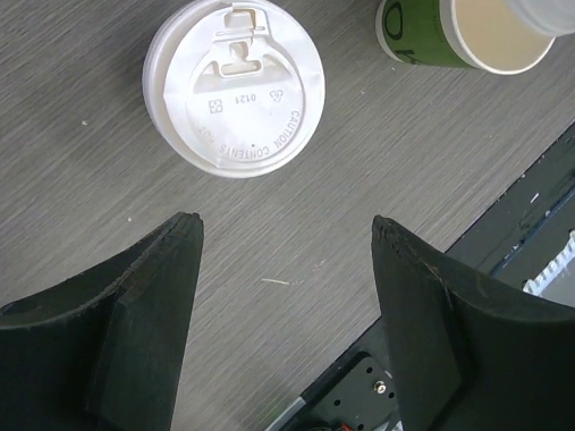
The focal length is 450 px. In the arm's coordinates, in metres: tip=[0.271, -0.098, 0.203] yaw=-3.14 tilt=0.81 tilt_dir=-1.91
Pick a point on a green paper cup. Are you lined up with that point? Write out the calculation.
Green paper cup: pixel (446, 17)
Going straight down, the gripper lands at: (234, 184)
Error right in the picture ≈ 0.129 m
Error up in the picture ≈ 0.092 m
Picture right, in the arm's axes = (cos(yaw), sin(yaw)) = (cos(-3.14), sin(-3.14)) = (-1.000, -0.002)
Picture up, in the arm's axes = (-sin(yaw), cos(yaw)) = (0.002, -1.000)
Move = error right · picture right + error up · picture up = 0.129 · (-1.000, -0.002) + 0.092 · (0.002, -1.000) = (-0.129, -0.092) m
New position = tip + move = (0.271, -0.098) + (-0.129, -0.092) = (0.142, -0.190) m
Distance to move = √((-0.129)² + (-0.092)²) = 0.158 m
Lined up (within 0.02 m)? 0.158 ≥ 0.02, so no
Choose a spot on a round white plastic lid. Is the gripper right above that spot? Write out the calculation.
Round white plastic lid: pixel (234, 76)
Going straight down, the gripper lands at: (234, 184)
Error right in the picture ≈ 0.000 m
Error up in the picture ≈ 0.053 m
Picture right, in the arm's axes = (cos(yaw), sin(yaw)) = (cos(-3.14), sin(-3.14)) = (-1.000, -0.002)
Picture up, in the arm's axes = (-sin(yaw), cos(yaw)) = (0.002, -1.000)
Move = error right · picture right + error up · picture up = 0.000 · (-1.000, -0.002) + 0.053 · (0.002, -1.000) = (0.000, -0.053) m
New position = tip + move = (0.271, -0.098) + (0.000, -0.053) = (0.271, -0.151) m
Distance to move = √(0.000² + (-0.053)²) = 0.053 m
Lined up (within 0.02 m)? 0.053 ≥ 0.02, so no
